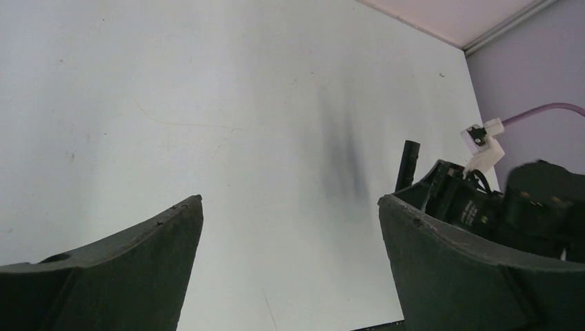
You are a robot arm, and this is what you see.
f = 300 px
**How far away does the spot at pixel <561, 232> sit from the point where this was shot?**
The depth is 0.289m.

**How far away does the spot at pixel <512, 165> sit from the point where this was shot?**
The depth is 0.817m.

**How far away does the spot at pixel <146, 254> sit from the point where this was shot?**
The depth is 0.093m.

